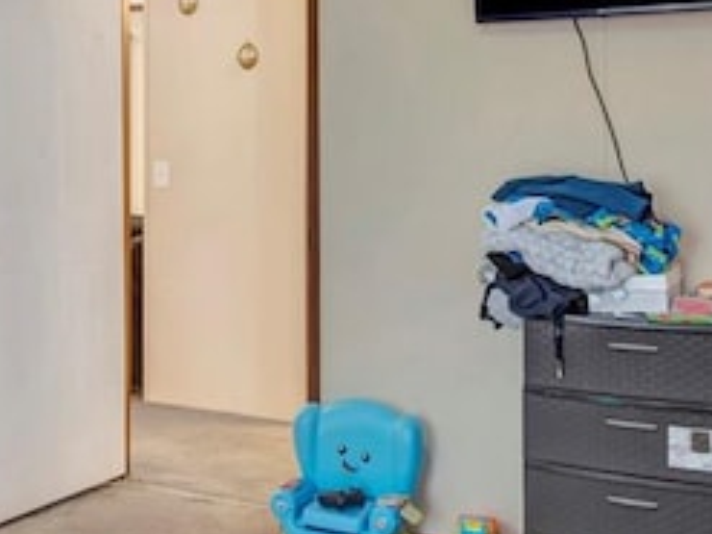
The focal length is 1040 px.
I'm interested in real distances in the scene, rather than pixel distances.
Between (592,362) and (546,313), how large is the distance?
0.18 meters

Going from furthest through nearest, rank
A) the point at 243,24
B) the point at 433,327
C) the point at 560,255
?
the point at 243,24, the point at 433,327, the point at 560,255

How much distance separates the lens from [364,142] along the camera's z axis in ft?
11.6

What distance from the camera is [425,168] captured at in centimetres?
344

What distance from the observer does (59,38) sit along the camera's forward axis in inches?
140

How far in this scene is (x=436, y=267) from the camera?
3464 mm

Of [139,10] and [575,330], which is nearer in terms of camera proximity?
[575,330]

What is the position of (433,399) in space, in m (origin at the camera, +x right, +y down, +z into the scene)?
(0.25, 0.43, 3.51)

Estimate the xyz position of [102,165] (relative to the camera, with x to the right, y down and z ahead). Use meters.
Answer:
(-0.95, -0.38, 3.81)

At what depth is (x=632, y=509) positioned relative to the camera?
2851mm

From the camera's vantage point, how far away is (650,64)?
314 centimetres

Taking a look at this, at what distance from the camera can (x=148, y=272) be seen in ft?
16.9

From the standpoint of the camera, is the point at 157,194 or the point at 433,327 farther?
the point at 157,194

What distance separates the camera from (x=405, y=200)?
3483 millimetres

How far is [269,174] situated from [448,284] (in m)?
1.63

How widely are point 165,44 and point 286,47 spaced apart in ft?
2.20

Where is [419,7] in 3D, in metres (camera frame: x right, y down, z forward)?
(0.21, -0.86, 3.39)

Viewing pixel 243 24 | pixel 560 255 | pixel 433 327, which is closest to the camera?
pixel 560 255

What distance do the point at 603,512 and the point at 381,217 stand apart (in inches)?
46.5

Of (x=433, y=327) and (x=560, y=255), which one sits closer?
(x=560, y=255)

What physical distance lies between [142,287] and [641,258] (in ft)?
9.82

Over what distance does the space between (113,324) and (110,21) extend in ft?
3.76

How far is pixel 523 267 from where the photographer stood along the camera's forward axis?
2.94 meters
